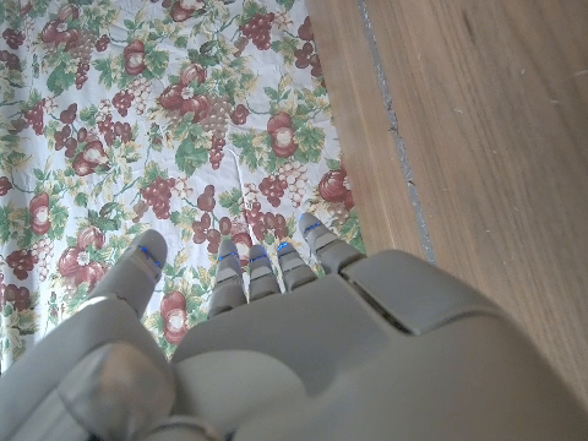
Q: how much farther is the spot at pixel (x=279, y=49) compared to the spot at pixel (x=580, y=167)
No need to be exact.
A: The spot at pixel (x=279, y=49) is farther by 19 in.
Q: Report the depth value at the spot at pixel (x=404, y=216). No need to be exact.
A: I'd estimate 14 in.
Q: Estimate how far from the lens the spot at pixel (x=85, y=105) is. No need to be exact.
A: Estimated at 24 in.
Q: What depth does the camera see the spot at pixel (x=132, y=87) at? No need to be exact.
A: Roughly 25 in from the viewpoint.
